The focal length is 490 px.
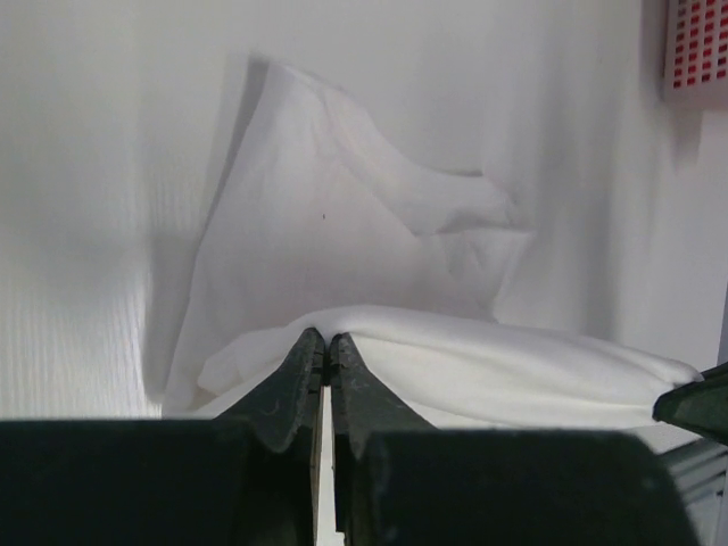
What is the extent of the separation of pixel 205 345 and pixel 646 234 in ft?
1.525

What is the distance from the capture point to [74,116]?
0.802ft

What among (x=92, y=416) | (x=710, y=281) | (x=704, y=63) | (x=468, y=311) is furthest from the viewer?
(x=710, y=281)

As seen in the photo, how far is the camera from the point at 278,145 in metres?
0.305

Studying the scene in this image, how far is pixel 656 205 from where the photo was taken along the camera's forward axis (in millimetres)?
531

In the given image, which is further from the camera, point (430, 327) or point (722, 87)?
point (722, 87)

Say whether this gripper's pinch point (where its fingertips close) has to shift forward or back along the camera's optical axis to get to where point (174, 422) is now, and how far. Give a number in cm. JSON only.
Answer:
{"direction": "back", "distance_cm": 11.6}

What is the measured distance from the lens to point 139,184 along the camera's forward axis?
26.5cm

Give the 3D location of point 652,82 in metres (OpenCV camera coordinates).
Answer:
(0.285, -0.189, 0.501)

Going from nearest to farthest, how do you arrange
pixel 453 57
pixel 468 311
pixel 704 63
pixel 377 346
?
pixel 377 346 < pixel 453 57 < pixel 468 311 < pixel 704 63

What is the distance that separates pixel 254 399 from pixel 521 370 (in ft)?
0.550

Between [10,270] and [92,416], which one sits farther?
[92,416]

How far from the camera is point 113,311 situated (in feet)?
0.868

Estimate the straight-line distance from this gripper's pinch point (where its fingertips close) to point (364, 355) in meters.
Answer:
0.022

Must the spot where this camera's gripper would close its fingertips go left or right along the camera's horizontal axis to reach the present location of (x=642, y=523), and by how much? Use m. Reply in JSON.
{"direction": "right", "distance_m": 0.029}

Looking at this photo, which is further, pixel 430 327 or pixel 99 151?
pixel 99 151

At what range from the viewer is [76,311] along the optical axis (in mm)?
255

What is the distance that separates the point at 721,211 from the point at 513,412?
519 millimetres

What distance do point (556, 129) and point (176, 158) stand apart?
32.5 centimetres

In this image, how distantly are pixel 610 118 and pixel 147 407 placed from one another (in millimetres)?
466

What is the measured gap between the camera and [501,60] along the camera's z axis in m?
0.394

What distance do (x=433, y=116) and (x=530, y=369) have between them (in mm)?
211

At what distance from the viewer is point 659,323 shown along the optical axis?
0.562 meters

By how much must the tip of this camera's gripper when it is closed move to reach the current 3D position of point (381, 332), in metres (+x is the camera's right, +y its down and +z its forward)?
(0.018, 0.000, 0.015)

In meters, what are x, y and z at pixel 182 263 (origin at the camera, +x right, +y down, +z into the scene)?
(-0.107, -0.006, 0.282)

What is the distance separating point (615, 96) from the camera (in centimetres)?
47.3

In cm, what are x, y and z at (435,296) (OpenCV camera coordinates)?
(5.5, 1.8, 38.6)
